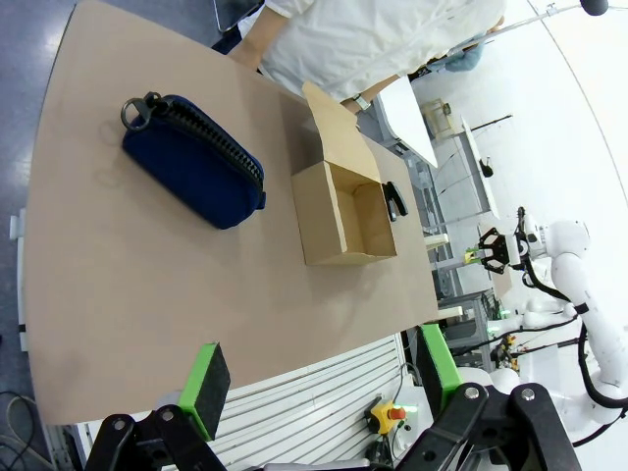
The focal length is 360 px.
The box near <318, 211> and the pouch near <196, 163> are 278mm apart.
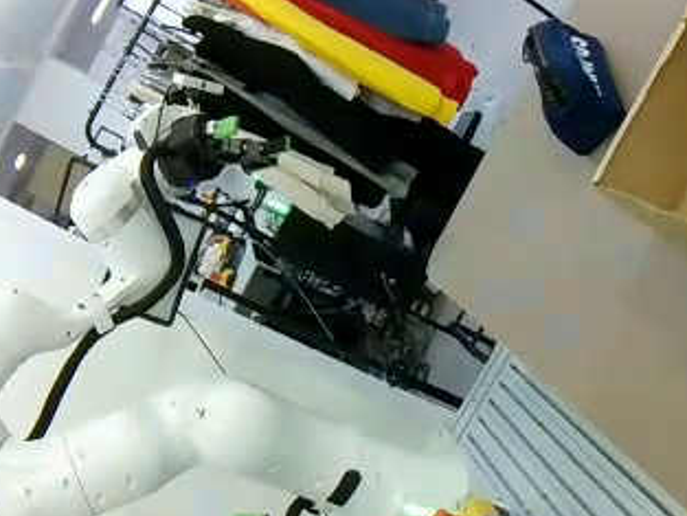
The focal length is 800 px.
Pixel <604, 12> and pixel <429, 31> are 1062mm apart.
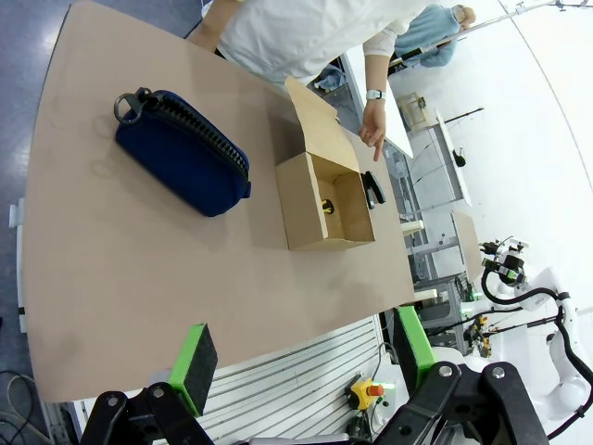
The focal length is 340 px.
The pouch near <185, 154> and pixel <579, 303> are 4499mm apart.
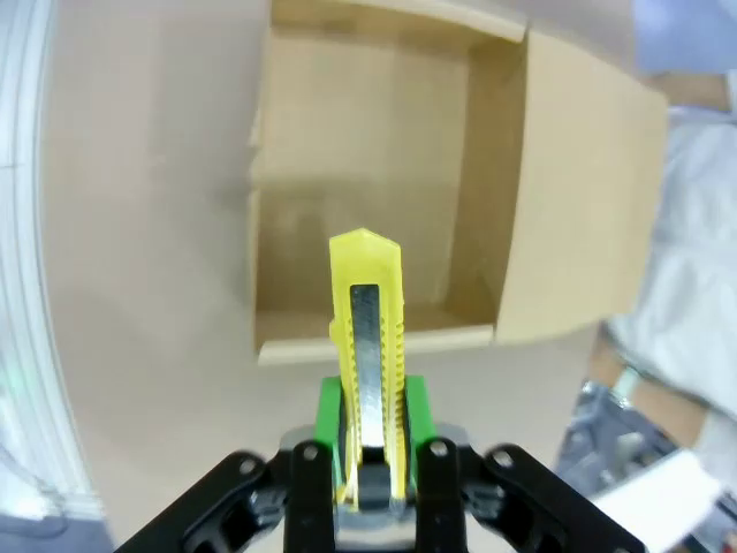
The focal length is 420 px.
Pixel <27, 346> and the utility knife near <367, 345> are 518mm apart.
